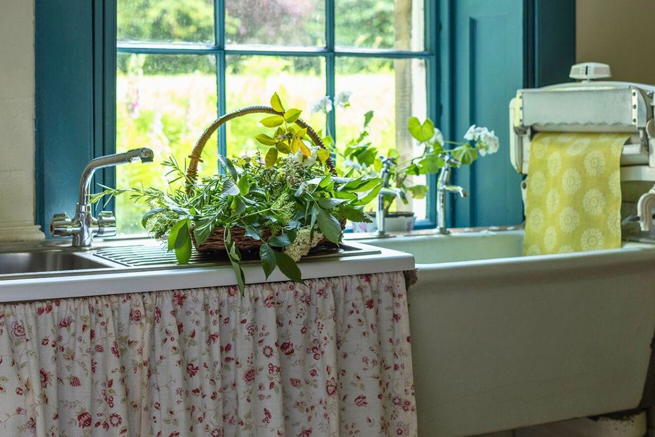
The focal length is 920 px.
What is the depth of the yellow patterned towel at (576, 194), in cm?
244.5
